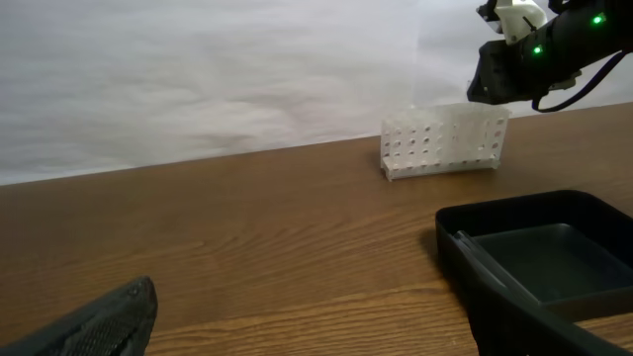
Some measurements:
The rack at pixel (446,143) is how far from the camera?
Answer: 475mm
Distance of the point at (373,183) from the lens?
Answer: 497mm
How much distance separates the camera from the point at (478,182)?
Answer: 473mm
The point at (226,276) — depth?
Answer: 349mm
Given the point at (178,246) and the point at (553,289), return the one farther from the camera.
Answer: the point at (178,246)
